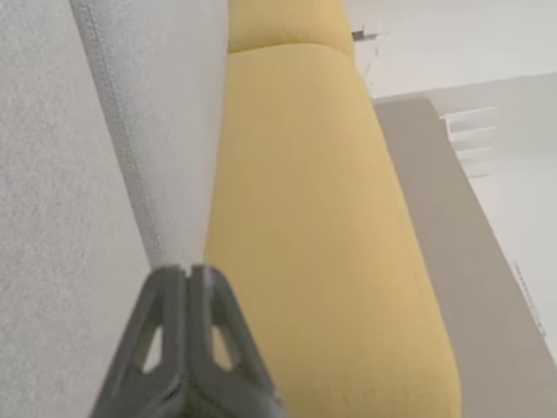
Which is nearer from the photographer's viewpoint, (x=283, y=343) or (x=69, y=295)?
(x=69, y=295)

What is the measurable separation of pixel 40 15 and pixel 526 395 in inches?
41.91

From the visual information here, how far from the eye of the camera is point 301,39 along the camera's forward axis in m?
1.767

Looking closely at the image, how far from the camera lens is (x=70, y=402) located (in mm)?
298

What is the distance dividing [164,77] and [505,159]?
169.7 cm

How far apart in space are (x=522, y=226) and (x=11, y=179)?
1.831 m

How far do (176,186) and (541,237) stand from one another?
1390mm

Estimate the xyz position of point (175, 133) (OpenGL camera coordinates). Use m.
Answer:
(-0.119, 0.087, -0.752)

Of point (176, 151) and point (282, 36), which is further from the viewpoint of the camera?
point (282, 36)

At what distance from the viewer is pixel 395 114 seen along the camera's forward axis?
203.8 centimetres

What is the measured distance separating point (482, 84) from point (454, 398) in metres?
1.388

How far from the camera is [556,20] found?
7.748ft

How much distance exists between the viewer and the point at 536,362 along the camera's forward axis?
1.214 m

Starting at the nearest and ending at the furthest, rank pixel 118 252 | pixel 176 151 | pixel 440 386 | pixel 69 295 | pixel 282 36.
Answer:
pixel 69 295
pixel 118 252
pixel 176 151
pixel 440 386
pixel 282 36

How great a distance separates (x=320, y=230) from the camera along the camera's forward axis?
1048 millimetres

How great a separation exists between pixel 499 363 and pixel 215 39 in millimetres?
762

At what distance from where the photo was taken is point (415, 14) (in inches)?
102.33

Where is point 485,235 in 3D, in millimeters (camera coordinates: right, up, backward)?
(447, -60, -1514)

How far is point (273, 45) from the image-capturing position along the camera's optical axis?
5.805ft

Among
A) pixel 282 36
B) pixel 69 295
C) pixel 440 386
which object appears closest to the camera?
pixel 69 295

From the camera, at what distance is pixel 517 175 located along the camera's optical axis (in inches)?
83.75

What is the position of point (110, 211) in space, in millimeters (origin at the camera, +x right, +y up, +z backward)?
(-108, -2, -413)

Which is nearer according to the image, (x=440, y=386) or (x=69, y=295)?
(x=69, y=295)
